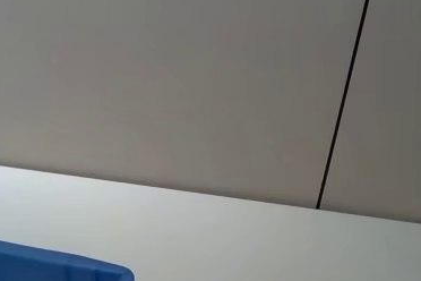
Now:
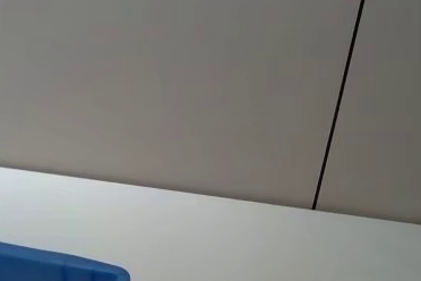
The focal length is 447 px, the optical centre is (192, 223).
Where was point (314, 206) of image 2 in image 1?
[318, 206]
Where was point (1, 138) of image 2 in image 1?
[5, 138]
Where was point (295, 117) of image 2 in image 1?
[300, 116]
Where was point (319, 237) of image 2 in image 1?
[323, 236]
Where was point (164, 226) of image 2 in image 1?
[168, 225]
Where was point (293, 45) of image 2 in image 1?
[297, 44]
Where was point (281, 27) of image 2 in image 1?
[285, 26]
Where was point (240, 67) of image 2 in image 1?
[244, 66]
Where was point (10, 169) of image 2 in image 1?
[14, 168]
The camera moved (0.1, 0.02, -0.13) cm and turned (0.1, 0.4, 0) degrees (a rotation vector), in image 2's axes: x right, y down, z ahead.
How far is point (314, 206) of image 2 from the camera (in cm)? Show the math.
Same point in image 1: (318, 206)
Lens distortion: small
Corrected for the turn = (318, 206) rotated by (-0.1, -0.4, 0) degrees = (315, 207)
Parallax in x = 315 − 314 = 1 px, too small to triangulate
Estimated depth ≈ 59.5 cm
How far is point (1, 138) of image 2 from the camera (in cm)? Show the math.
Same point in image 1: (5, 138)
Lens distortion: small
Corrected for the turn = (5, 138) rotated by (-0.1, -0.4, 0) degrees = (1, 139)
Parallax in y = 139 − 138 = 1 px, too small to triangulate
Estimated depth ≈ 61.0 cm
